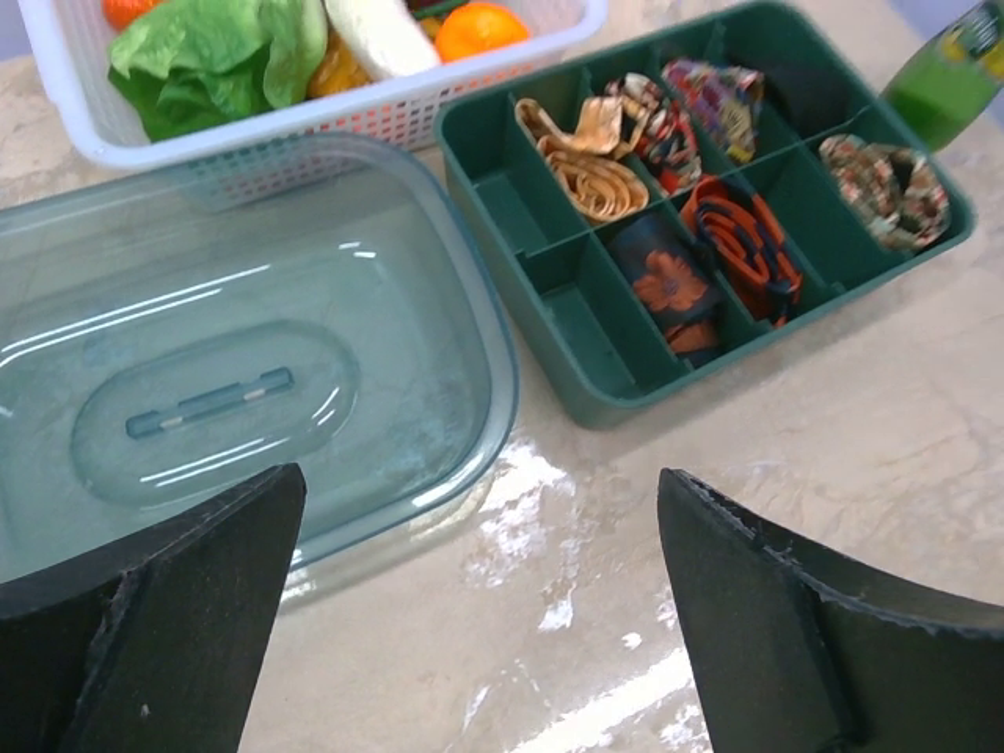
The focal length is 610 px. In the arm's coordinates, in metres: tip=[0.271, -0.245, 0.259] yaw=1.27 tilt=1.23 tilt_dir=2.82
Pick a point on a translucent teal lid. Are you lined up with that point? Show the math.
Translucent teal lid: pixel (225, 317)
Spot straight below the gripper: (468, 574)
Offset right in the image: about -0.172 m
Offset up in the image: about 0.166 m
Image right, in the arm's axes = (cos(yaw), sin(yaw)) = (cos(1.27), sin(1.27)) = (0.296, 0.955)
Image up, in the arm's axes = (-sin(yaw), cos(yaw)) = (-0.955, 0.296)
Move = offset right * image right + offset up * image up = -0.172 * (0.296, 0.955) + 0.166 * (-0.955, 0.296) = (-0.209, -0.115) m
Target = tip + move = (0.271, -0.245) + (-0.209, -0.115) = (0.062, -0.360) m
Length of the move = sqrt((-0.209)^2 + (-0.115)^2) = 0.239 m
Lined up (within 0.02 m)? 0.239 >= 0.02, so no
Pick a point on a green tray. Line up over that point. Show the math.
Green tray: pixel (604, 356)
Spot straight below the gripper: (468, 574)
Offset right in the image: about 0.092 m
Offset up in the image: about 0.147 m
Image right, in the arm's axes = (cos(yaw), sin(yaw)) = (cos(1.27), sin(1.27)) = (0.296, 0.955)
Image up, in the arm's axes = (-sin(yaw), cos(yaw)) = (-0.955, 0.296)
Move = offset right * image right + offset up * image up = 0.092 * (0.296, 0.955) + 0.147 * (-0.955, 0.296) = (-0.113, 0.131) m
Target = tip + move = (0.271, -0.245) + (-0.113, 0.131) = (0.158, -0.114) m
Length of the move = sqrt((-0.113)^2 + 0.131^2) = 0.173 m
Lined up before the move (within 0.02 m)? 0.173 >= 0.02, so no
